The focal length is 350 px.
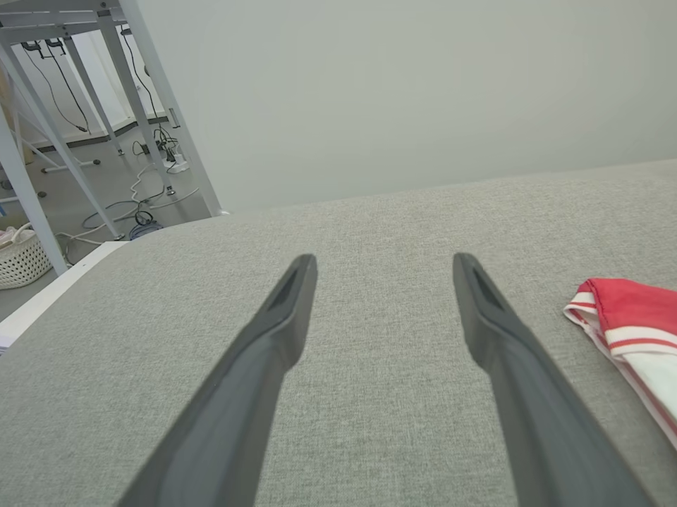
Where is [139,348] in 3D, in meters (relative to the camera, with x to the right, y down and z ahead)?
(-0.154, 0.074, 0.281)

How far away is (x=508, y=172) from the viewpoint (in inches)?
24.70

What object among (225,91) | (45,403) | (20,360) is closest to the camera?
(45,403)

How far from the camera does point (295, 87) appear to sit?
580 mm

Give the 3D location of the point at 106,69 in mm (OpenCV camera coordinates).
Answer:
(-1530, -1221, 2301)

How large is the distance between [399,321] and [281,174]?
512mm

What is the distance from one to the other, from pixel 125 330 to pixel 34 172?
295.6cm

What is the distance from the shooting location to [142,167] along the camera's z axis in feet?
6.689

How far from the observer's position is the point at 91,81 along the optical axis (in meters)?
2.218

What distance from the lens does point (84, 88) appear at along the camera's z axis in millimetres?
2168

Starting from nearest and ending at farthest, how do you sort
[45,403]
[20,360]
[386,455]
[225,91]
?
[386,455]
[45,403]
[20,360]
[225,91]

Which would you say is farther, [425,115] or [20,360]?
[425,115]

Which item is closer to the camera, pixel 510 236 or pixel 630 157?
pixel 510 236

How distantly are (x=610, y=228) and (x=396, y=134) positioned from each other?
408 mm

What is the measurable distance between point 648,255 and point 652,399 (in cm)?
13.1

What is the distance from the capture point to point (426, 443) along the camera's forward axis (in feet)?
0.581

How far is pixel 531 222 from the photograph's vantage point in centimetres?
30.3

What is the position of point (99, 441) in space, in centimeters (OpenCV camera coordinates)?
(-14.8, 11.7, 22.3)

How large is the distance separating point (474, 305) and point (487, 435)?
129 millimetres

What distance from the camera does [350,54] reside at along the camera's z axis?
537 millimetres

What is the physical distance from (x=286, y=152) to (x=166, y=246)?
0.312 m

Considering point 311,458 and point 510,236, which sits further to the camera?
point 510,236

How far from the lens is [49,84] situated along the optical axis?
2.034m
